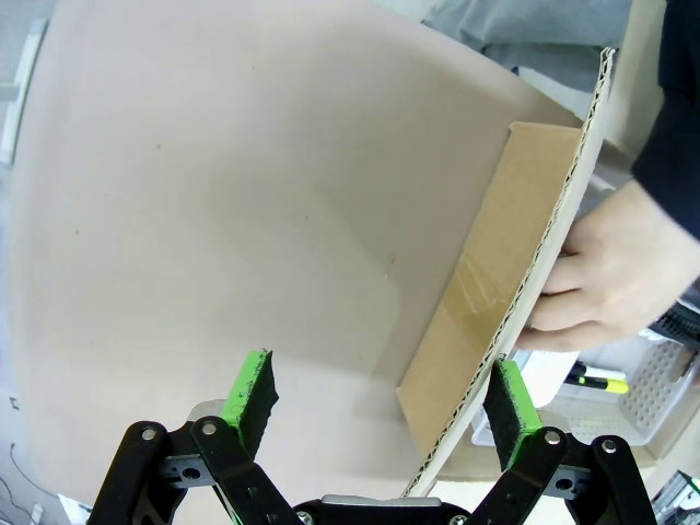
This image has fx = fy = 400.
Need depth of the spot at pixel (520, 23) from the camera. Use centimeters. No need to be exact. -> 25 centimeters
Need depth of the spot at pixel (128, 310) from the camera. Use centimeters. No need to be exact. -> 29 centimeters
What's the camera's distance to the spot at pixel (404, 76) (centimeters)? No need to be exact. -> 26 centimeters
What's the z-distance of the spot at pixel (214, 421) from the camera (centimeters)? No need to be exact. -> 10 centimeters
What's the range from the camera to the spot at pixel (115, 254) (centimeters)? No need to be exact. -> 27 centimeters
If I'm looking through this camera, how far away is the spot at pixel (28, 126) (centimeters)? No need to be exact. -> 22 centimeters
